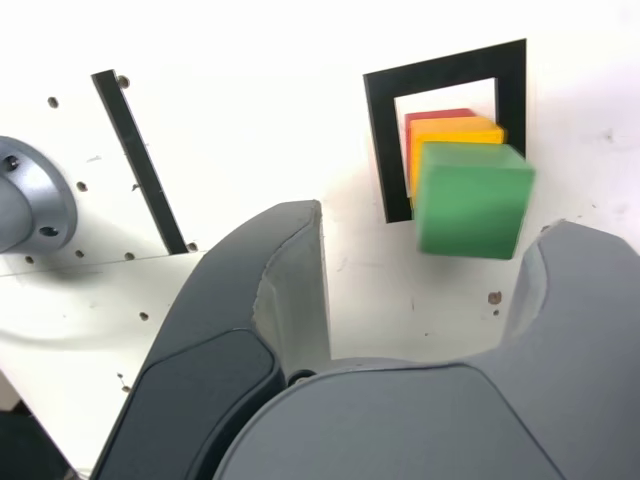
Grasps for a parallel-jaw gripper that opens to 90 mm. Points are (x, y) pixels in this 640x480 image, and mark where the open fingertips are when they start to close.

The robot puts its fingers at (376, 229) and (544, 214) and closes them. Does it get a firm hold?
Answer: Yes

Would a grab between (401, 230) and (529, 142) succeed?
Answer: Yes

